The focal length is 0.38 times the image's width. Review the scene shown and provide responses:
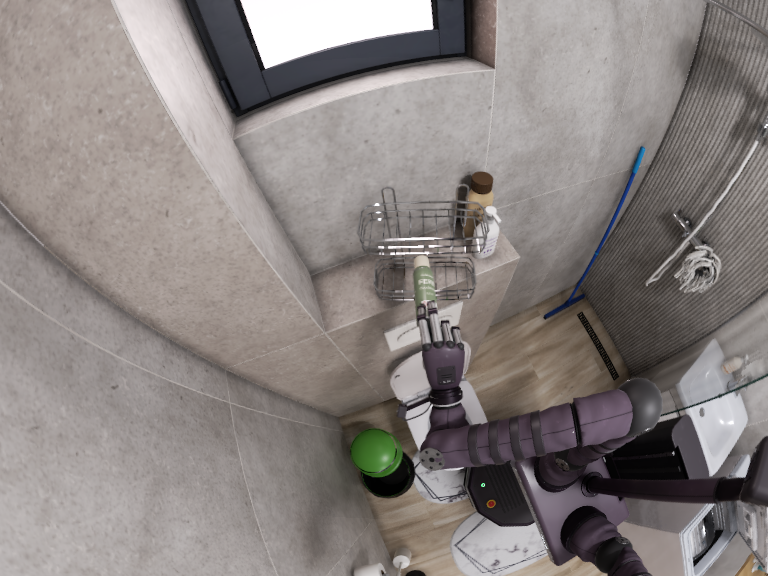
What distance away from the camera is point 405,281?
2.630ft

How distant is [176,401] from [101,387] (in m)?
0.198

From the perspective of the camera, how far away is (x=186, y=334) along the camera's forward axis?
547mm

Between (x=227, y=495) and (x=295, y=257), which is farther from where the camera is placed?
(x=295, y=257)

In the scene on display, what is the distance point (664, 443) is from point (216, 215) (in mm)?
1043

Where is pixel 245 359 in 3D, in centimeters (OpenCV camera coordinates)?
(-38.0, 19.6, 72.8)

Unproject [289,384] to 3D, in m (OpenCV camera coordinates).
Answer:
(-0.342, 0.349, 0.986)

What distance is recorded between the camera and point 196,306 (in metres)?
0.492

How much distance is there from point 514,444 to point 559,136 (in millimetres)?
837

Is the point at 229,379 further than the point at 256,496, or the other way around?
the point at 229,379

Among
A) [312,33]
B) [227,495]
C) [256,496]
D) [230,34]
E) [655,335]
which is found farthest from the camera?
[655,335]

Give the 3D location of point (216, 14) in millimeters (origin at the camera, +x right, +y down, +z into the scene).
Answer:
(-296, -484, 294)

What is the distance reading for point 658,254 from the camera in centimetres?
111.9

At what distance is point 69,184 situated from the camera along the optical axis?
20.4 centimetres

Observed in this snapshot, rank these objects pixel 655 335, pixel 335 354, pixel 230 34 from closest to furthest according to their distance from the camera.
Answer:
pixel 230 34 < pixel 335 354 < pixel 655 335

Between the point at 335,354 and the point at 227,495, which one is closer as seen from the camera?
the point at 227,495

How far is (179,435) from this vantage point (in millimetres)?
436

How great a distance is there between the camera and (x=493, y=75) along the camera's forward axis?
49.6 cm

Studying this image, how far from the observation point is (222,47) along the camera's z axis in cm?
35.4

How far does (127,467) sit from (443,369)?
1.878 ft

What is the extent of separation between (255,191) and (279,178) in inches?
2.50

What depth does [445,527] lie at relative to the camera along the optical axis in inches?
51.62

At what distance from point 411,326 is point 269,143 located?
63.4cm
